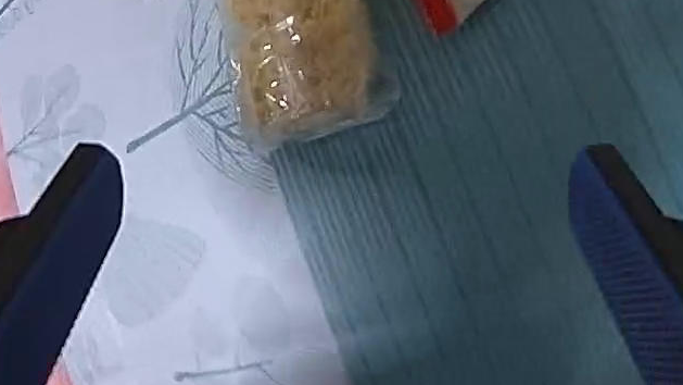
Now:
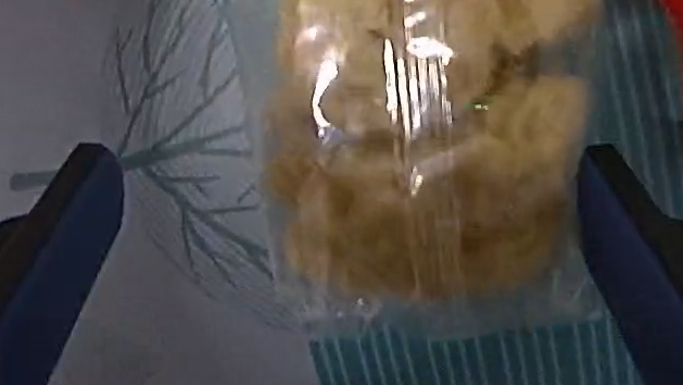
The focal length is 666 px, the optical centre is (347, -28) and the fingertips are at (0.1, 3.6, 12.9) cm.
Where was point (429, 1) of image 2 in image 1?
out of view
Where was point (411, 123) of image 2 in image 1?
[282, 27]
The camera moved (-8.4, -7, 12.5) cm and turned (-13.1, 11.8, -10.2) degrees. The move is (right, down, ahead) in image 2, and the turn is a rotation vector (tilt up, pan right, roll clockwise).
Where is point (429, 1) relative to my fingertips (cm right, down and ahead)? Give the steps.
Match in image 1: out of view, so can't triangulate
Estimated depth ≈ 10.9 cm
Right of the camera = (x - centre x) · depth / focal length = (429 - 347) · 10.9 / 666 = 1.3 cm
Down from the camera = (y - centre y) · depth / focal length = (1 - (-28)) · 10.9 / 666 = 0.5 cm
Offset = (right, down, depth) - fingertips = (1.3, 0.5, 10.9) - (0.1, 3.6, 12.9) = (1.2, -3.1, -2.0) cm
Between the fingers? no
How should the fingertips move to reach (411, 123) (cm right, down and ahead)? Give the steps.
Match in image 1: (282, 27)
Lens distortion: small
Corrected for the turn = (282, 27) rotated by (13.1, -11.8, 10.2) degrees = (142, -153)
Shift in y = -153 - 123 = -276 px
Pixels from centre = -153 - (-28) = -125 px
Depth = (focal length · move down - pixels from centre · move ahead) / shift = (666 · (-7) - (-125) · 12.5) / (-276) = (-4662 - (-1562.5)) / (-276) = -3099.5 / (-276) = 11.2 cm
Right of the camera = (x - centre x) · depth / focal length = (411 - 347) · 11.2 / 666 = 1.1 cm
Down from the camera = (y - centre y) · depth / focal length = (123 - (-28)) · 11.2 / 666 = 2.5 cm
Offset = (right, down, depth) - fingertips = (1.1, 2.5, 11.2) - (0.1, 3.6, 12.9) = (1.0, -1.1, -1.7) cm
Between the fingers? maybe
